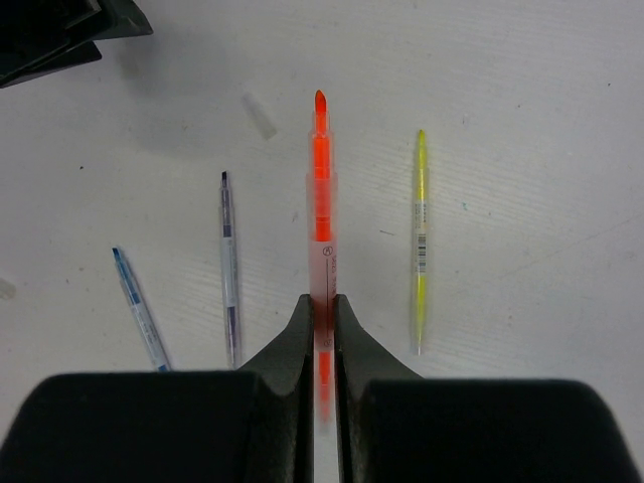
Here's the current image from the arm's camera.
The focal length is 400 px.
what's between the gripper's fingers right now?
a bright orange-red marker or pen
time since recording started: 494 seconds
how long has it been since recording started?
it's been 494 seconds since recording started.
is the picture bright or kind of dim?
it's kind of dim, with a greyish look overall.
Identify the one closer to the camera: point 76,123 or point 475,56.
point 475,56
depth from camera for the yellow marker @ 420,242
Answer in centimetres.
25.4
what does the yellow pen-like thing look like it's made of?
probably plastic
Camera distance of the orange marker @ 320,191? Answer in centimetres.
11.9
